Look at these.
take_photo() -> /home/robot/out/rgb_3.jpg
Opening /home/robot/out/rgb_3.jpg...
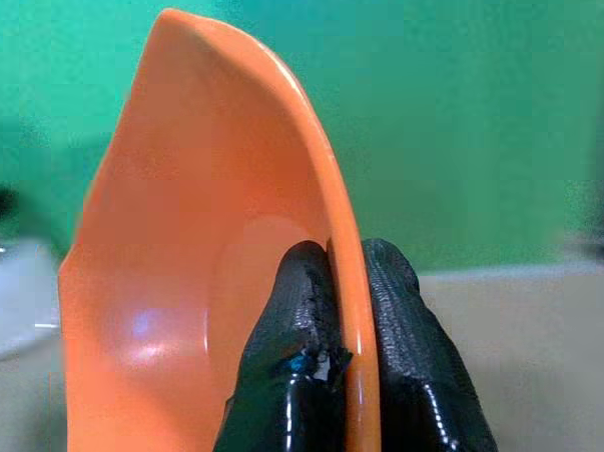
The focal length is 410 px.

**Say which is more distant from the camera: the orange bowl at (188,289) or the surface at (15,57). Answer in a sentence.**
The surface at (15,57) is further.

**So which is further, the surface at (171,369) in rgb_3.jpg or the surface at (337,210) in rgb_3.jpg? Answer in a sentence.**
The surface at (171,369) in rgb_3.jpg, it's more distant.

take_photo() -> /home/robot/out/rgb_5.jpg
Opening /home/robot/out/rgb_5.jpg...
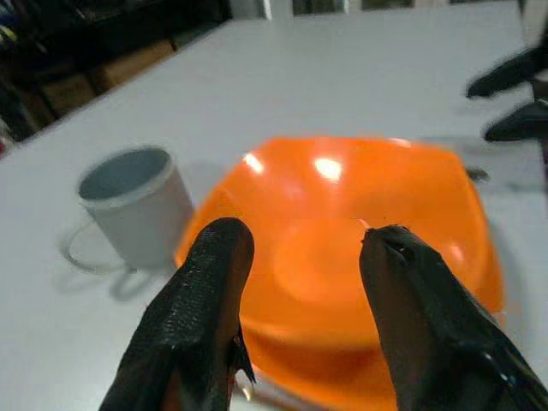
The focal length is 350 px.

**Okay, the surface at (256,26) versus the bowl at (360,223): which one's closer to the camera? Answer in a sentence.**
It's the bowl at (360,223).

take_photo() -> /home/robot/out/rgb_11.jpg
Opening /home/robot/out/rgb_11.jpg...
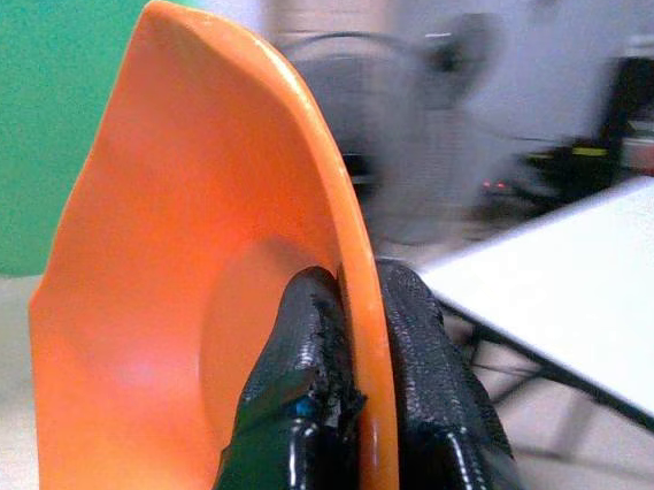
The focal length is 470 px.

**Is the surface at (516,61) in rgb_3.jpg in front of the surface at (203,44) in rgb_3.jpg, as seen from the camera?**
no

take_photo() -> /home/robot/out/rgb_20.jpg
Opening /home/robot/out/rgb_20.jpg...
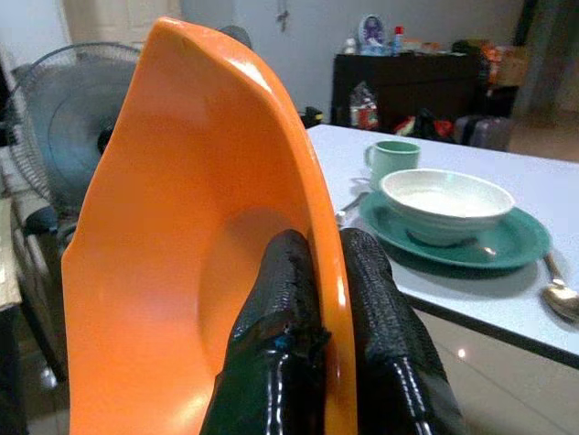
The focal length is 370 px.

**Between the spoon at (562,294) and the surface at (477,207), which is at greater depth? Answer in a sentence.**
The surface at (477,207) is further away.

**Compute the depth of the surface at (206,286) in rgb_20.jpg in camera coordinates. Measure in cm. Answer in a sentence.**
The depth is 17.2cm.

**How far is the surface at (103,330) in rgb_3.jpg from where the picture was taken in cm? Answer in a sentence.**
It's about 19.6cm away.

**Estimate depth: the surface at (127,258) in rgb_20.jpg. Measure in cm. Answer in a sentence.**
Its depth is about 18.3cm.

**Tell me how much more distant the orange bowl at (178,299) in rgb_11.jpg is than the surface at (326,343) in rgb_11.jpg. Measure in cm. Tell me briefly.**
10.2cm behind.

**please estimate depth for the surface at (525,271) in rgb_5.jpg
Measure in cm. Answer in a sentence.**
It's roughly 23.1cm from the lens.

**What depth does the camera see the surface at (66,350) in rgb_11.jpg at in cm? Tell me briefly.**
Roughly 17.7cm.

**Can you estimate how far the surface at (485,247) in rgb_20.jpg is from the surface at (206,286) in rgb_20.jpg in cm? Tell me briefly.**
Roughly 39.5cm in a straight line.

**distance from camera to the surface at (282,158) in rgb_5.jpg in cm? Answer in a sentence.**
It's about 29.7cm away.

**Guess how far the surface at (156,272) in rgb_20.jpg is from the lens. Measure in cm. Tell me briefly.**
Around 18.1cm.

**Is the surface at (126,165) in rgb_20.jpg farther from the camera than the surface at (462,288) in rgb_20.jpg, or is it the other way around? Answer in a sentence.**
The surface at (462,288) in rgb_20.jpg is deeper.

